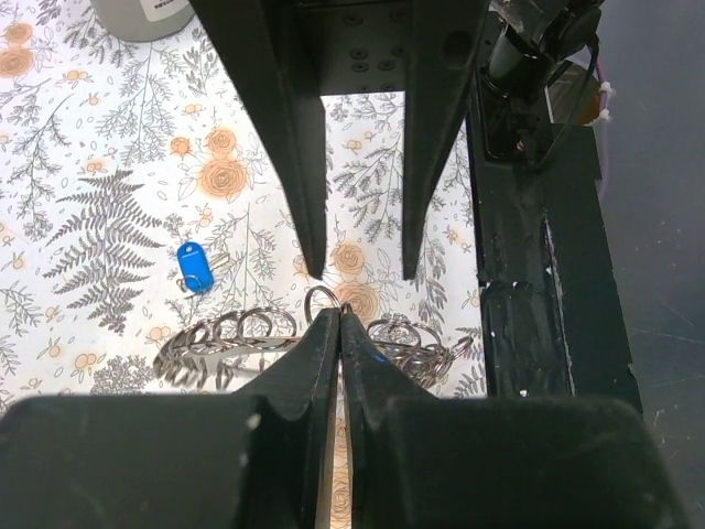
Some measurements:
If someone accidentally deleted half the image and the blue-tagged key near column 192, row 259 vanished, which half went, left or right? left
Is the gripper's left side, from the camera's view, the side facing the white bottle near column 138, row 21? yes
